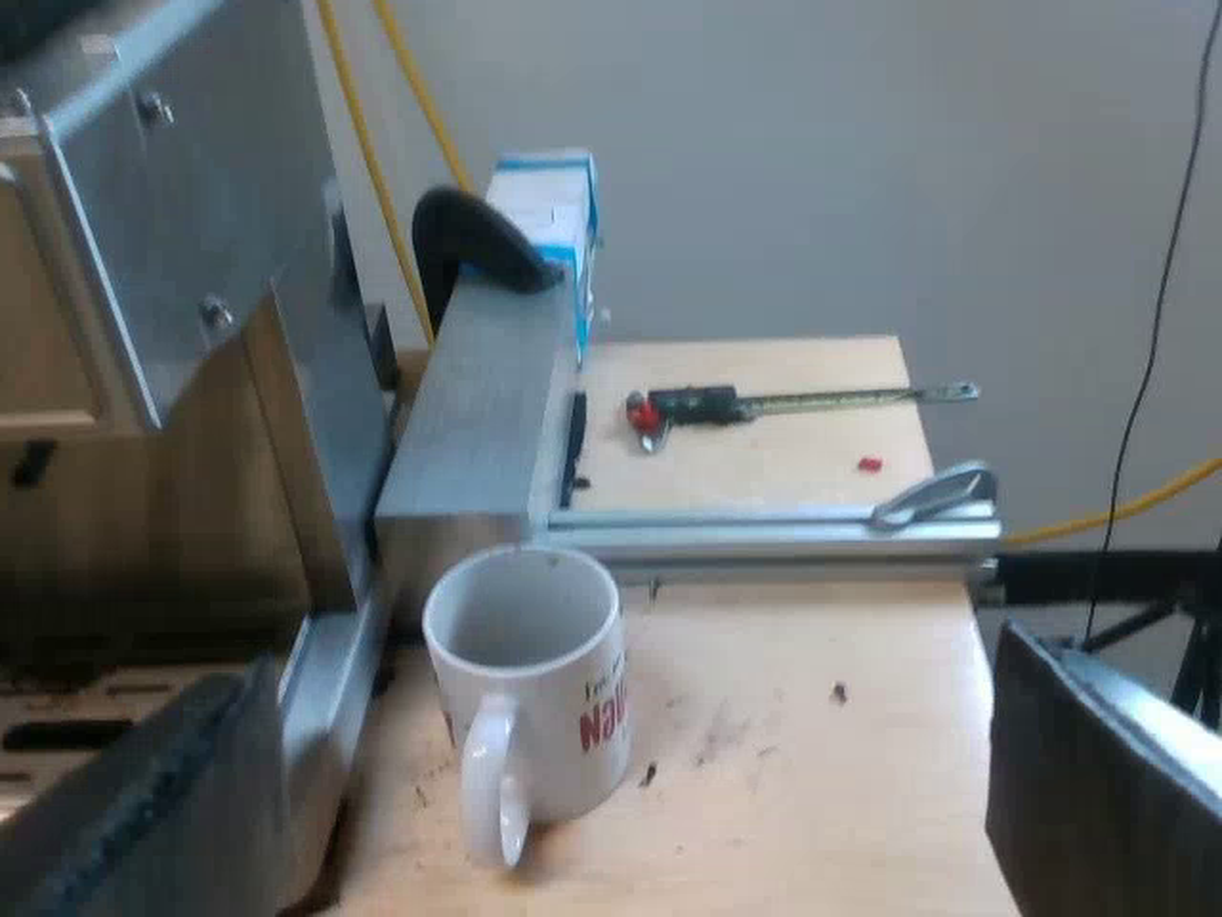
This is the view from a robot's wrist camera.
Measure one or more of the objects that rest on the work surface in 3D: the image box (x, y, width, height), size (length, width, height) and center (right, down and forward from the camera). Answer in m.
1. white mug: [422, 546, 208, 321]; [0.118, 0.080, 0.091]; [-0.030, 0.111, 0.500] m

